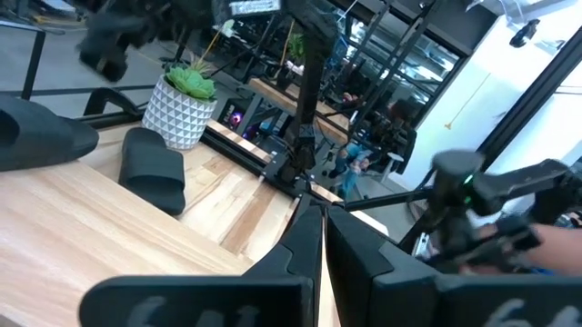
measured depth of the point at (546,99)	62 cm
dist the point at (45,79) to the point at (214,102)	226 cm
camera range gap the point at (268,35) over the point at (404,272)	438 cm
est. distance the point at (352,242) to the point at (61,33)	402 cm
the point at (546,99) / the point at (268,35) distance	434 cm
farther target (the point at (352,242), the point at (214,102))	the point at (214,102)
the point at (45,79)-the point at (61,33) closer to camera	the point at (45,79)
